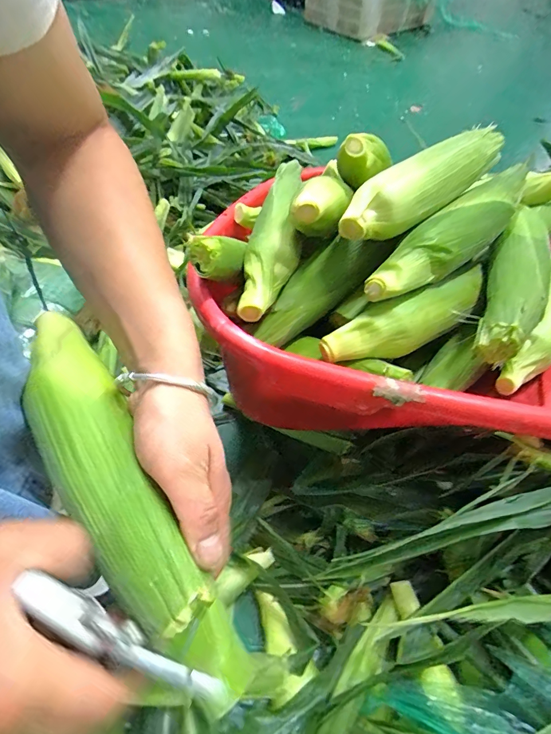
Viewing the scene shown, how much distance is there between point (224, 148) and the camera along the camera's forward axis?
0.947m

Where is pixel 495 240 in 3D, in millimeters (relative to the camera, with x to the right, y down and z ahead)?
(227, -131, 404)

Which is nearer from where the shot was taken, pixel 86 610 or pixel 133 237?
pixel 86 610

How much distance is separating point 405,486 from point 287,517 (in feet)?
0.500

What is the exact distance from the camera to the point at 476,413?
308mm

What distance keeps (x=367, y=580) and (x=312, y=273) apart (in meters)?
0.327

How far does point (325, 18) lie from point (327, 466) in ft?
7.368

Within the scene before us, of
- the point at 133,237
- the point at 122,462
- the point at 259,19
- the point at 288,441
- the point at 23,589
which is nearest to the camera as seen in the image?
the point at 23,589

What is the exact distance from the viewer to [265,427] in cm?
57.1

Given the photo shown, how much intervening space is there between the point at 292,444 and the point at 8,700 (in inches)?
16.87

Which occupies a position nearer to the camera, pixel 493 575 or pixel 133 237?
pixel 133 237

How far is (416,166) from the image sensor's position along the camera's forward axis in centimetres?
34.8

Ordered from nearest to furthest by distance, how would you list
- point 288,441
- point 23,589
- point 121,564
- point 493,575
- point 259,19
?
point 23,589, point 121,564, point 493,575, point 288,441, point 259,19

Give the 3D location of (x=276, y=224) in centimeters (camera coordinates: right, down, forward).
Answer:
(0.1, -15.1, 41.5)

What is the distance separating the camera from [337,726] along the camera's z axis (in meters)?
0.335

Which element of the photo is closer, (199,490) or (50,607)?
(50,607)

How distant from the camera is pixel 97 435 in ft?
0.723

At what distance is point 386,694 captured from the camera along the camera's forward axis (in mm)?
331

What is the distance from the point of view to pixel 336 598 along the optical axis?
0.401 metres

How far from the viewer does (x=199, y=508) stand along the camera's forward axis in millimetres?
203

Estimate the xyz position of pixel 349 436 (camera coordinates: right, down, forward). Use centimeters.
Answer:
(10.0, 9.4, 52.6)

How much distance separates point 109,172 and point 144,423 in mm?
182

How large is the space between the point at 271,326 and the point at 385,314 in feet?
0.353
